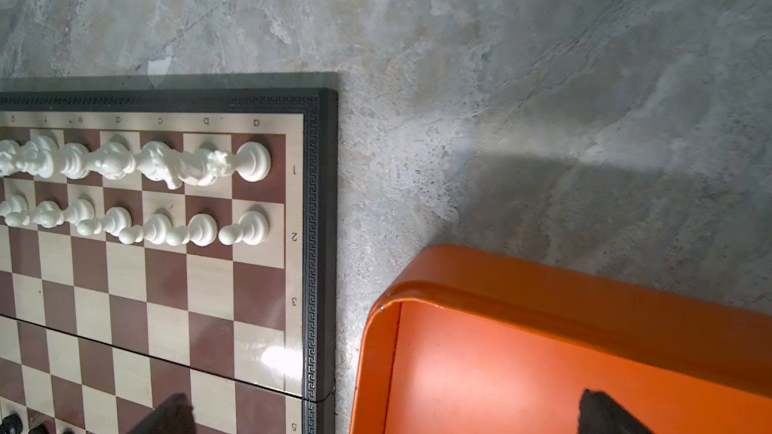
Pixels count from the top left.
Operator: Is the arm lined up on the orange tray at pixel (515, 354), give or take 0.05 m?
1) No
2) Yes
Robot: 1
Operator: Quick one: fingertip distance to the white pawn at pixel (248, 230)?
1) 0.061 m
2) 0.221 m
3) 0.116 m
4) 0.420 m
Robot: 3
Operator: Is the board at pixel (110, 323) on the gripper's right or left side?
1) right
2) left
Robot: 2
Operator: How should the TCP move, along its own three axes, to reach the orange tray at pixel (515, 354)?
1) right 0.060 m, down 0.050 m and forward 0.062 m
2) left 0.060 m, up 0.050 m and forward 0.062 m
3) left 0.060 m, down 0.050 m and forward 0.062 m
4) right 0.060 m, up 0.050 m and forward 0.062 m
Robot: 1
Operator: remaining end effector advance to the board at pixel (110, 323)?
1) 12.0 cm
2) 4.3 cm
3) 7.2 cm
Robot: 1
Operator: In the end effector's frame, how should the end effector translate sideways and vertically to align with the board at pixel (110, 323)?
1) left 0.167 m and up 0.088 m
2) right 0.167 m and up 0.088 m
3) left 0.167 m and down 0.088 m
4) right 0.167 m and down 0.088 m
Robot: 3
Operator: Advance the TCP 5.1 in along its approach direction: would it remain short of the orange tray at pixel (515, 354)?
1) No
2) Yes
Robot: 1
